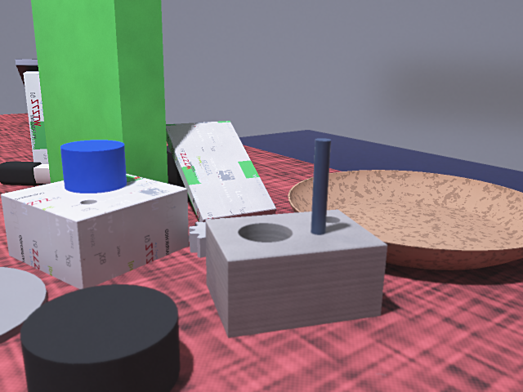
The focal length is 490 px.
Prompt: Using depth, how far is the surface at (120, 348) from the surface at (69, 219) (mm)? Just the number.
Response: 101

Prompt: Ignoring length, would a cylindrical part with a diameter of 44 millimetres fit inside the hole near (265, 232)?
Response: No.

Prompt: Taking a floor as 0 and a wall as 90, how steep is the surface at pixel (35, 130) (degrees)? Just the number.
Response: 90

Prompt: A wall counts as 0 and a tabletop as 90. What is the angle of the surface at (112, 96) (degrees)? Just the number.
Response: 0

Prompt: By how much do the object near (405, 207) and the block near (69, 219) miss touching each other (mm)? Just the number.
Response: 67

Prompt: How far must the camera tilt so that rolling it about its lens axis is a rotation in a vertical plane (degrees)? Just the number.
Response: 17

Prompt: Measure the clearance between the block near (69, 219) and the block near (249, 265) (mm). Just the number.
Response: 44

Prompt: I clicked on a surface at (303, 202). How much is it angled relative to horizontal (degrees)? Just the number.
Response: 42

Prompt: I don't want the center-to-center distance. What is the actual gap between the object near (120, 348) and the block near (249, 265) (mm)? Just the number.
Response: 24

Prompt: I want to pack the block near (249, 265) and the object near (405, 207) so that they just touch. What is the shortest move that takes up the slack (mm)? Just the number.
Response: 4

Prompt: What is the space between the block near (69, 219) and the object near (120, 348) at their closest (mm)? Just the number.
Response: 46

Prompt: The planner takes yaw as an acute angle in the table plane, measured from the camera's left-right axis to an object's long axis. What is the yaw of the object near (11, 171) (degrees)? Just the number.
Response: 4

